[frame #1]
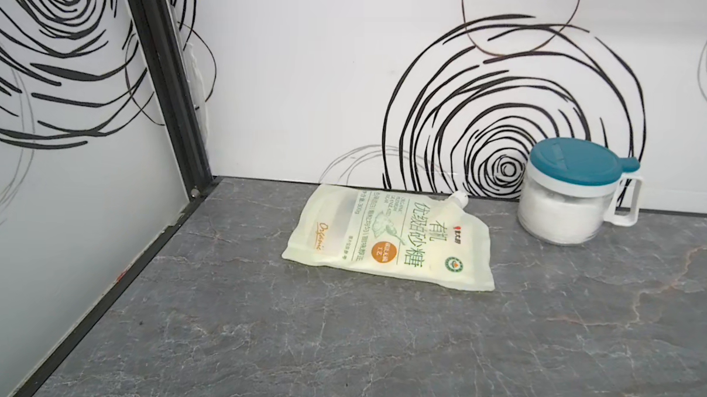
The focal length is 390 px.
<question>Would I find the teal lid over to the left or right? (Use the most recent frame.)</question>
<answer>right</answer>
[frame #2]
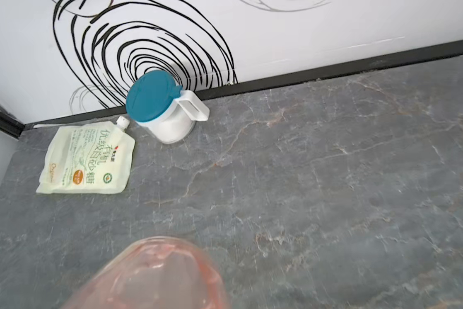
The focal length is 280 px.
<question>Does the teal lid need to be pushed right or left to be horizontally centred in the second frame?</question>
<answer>right</answer>
